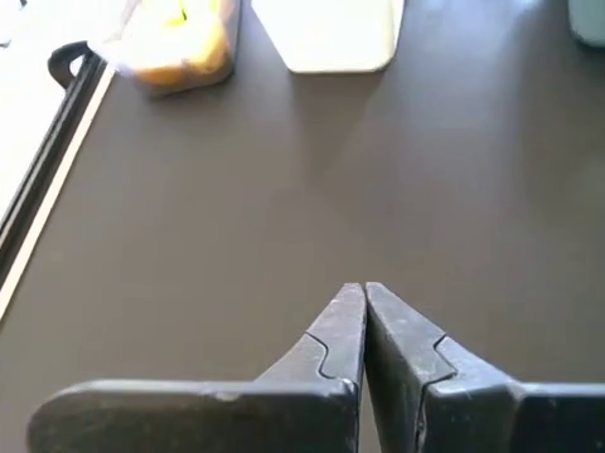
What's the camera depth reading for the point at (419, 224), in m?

approximately 0.330 metres

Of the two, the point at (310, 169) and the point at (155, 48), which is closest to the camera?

the point at (310, 169)

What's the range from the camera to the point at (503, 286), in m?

approximately 0.290 metres

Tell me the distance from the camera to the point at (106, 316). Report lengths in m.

approximately 0.375 metres

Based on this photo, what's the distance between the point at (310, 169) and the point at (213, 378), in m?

approximately 0.200 metres

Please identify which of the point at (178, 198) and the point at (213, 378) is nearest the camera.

the point at (213, 378)

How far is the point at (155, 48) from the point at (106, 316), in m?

approximately 0.284 metres

